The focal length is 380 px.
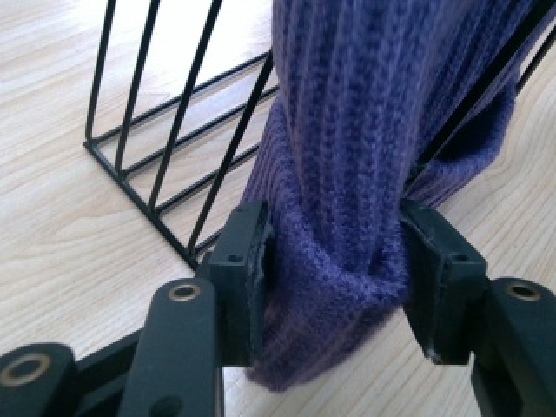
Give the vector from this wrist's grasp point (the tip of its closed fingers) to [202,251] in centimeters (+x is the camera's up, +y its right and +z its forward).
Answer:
(-1.4, -5.2, 7.9)

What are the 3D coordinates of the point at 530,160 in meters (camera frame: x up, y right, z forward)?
(0.033, 0.173, 0.250)

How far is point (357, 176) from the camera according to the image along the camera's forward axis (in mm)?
91

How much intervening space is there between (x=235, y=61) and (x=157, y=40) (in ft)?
0.197

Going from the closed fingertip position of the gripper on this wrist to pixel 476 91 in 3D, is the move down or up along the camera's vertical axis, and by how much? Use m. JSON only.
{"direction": "up", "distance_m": 0.036}

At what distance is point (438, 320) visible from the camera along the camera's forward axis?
0.074m

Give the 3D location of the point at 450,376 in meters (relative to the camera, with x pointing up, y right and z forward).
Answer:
(-0.079, 0.081, 0.173)

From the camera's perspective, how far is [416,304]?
0.083 meters

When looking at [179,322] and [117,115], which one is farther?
[117,115]

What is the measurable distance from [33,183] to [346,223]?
185mm

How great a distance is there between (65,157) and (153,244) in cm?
7.8

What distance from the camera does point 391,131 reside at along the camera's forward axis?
0.280ft

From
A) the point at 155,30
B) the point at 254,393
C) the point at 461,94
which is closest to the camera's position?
the point at 461,94

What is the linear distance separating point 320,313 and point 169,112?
18.4 cm

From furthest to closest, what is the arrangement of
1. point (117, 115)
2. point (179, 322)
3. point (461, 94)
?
point (117, 115), point (461, 94), point (179, 322)

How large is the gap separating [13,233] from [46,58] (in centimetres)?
13.4

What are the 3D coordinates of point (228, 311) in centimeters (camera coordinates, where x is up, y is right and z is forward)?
(-2.0, -1.0, 7.5)

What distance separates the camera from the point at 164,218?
201mm

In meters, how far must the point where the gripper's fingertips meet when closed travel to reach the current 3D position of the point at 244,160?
0.123

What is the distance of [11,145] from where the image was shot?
8.57 inches

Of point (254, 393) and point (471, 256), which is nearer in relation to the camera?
point (471, 256)

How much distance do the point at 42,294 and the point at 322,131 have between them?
16.3 cm

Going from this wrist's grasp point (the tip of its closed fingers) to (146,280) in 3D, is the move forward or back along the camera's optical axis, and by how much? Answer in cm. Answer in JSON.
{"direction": "forward", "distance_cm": 7.1}

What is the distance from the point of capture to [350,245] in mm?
99

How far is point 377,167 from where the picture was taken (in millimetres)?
89

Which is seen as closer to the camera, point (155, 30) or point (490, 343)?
point (490, 343)

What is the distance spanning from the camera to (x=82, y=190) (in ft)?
0.678
